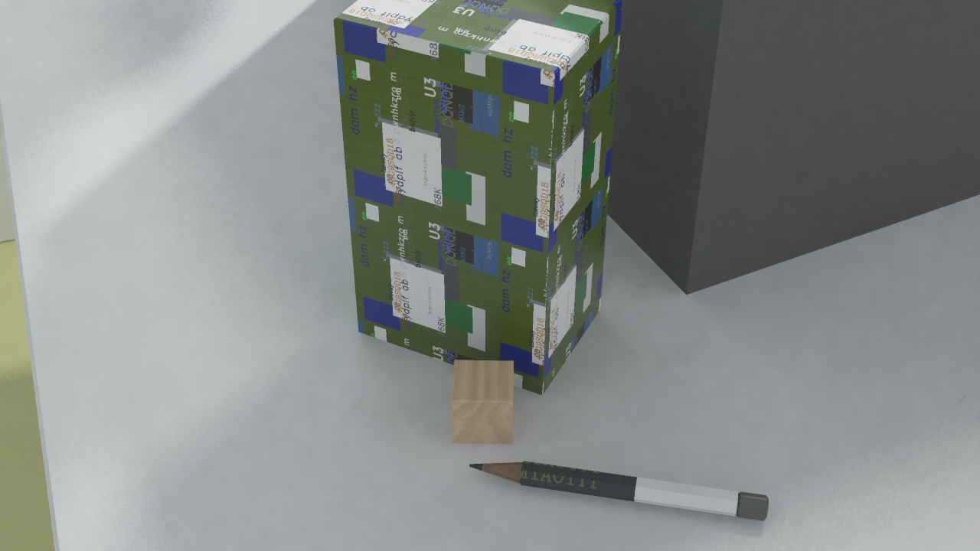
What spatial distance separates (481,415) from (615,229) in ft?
0.540

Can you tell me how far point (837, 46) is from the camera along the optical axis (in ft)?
1.861

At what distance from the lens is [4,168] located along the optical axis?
1969 millimetres

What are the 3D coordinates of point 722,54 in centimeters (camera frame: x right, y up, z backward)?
(9.6, 9.1, -53.8)

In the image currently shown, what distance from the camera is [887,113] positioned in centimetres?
60.9

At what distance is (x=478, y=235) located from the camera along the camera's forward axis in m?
0.525

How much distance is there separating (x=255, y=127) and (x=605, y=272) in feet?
0.746

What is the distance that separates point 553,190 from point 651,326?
0.126m

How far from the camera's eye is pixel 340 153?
710 millimetres

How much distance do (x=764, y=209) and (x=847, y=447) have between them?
0.124 m

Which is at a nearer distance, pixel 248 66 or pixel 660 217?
pixel 660 217

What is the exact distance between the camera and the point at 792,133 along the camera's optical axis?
23.08 inches

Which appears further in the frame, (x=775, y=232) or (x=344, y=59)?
(x=775, y=232)

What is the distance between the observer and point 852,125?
1.976 feet

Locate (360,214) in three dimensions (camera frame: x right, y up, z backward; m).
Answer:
(-0.054, 0.026, -0.550)

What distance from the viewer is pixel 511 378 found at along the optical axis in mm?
535

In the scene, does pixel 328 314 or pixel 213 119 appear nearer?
pixel 328 314
